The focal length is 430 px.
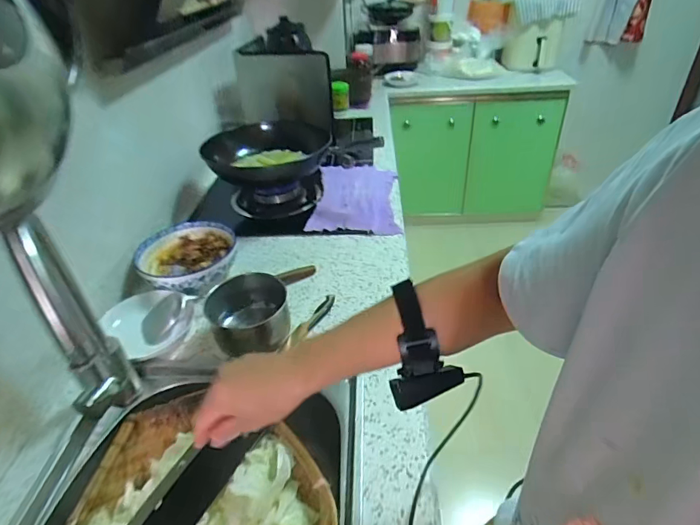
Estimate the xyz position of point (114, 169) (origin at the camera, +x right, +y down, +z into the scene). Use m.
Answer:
(-0.496, -0.197, 0.910)

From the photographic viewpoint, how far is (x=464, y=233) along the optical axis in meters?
2.18

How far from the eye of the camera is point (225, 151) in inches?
42.12

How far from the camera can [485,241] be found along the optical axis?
220.4cm

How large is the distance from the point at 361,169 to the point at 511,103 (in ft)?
3.37

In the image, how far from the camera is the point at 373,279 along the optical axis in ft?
2.80

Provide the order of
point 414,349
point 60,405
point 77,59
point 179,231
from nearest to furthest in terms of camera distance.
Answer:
1. point 414,349
2. point 60,405
3. point 77,59
4. point 179,231

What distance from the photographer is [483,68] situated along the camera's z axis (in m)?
1.91

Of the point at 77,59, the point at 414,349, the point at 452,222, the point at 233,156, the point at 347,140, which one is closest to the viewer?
the point at 414,349

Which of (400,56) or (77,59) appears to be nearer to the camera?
(77,59)

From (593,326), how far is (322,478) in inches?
16.51

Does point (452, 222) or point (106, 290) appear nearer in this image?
point (106, 290)

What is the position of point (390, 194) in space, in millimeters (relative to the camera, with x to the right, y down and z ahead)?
(106, -180, 1142)

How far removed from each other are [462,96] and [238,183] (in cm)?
125.6

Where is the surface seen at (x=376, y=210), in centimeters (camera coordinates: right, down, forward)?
(6.7, -13.0, 107.3)

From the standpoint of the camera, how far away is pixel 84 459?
0.62 metres

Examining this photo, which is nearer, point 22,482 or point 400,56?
point 22,482

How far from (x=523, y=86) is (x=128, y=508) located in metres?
2.01

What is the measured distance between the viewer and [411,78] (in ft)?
6.12

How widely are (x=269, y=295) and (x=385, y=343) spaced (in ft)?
1.40

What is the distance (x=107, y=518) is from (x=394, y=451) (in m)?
0.39

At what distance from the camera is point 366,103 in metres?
1.70

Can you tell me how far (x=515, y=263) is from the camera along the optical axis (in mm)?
327
